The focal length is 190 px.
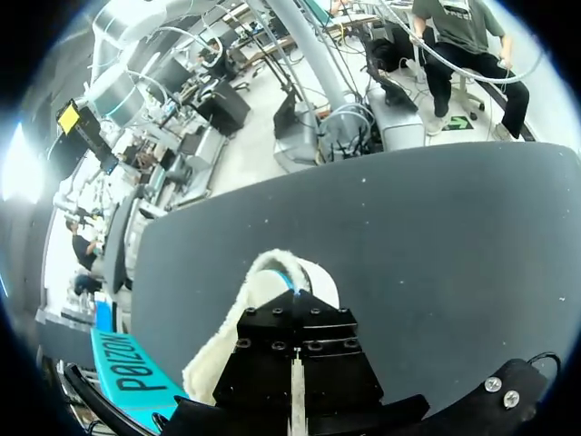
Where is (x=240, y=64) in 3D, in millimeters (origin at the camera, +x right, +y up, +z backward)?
(-1066, 3046, -2616)

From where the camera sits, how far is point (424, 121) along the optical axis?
0.924 metres

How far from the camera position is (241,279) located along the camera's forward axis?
22.3 cm

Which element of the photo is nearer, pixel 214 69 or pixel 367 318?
pixel 367 318

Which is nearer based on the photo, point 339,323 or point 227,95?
point 339,323

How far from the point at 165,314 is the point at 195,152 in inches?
68.29

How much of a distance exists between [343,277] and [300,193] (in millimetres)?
113

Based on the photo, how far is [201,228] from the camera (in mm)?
305

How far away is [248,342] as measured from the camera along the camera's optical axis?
0.069 meters

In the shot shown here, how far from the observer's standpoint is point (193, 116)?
2073 millimetres

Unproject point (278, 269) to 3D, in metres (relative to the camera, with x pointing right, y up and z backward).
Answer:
(-0.013, -0.034, -0.140)

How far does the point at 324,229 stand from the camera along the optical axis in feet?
0.646

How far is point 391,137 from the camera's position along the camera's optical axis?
736 mm

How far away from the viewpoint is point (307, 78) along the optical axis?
1722 millimetres

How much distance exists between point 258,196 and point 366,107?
937 mm

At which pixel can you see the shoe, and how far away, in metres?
[272,272], 0.135 metres

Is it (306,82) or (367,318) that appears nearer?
(367,318)

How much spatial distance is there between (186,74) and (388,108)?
1.845m
